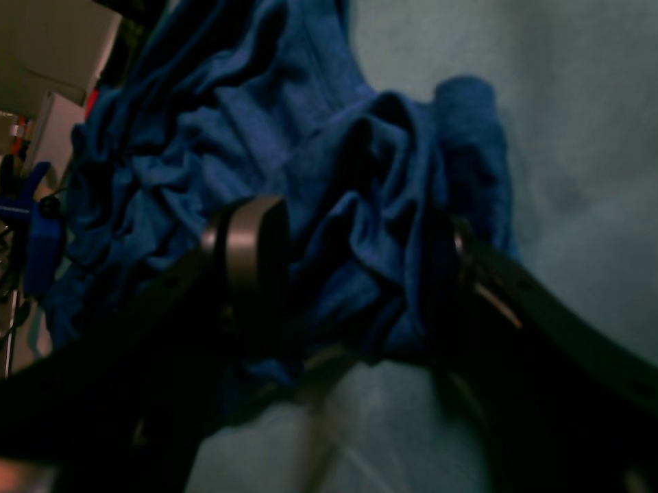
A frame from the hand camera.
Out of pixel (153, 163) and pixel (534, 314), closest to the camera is pixel (534, 314).
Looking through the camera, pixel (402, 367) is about 13.2 cm away.
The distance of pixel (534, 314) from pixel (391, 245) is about 4.9 cm.
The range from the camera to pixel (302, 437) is 16.0 cm.
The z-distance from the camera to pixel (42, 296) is 58.2 cm.
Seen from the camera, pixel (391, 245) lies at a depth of 11.0 cm.
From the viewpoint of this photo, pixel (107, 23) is 54.2 cm away.
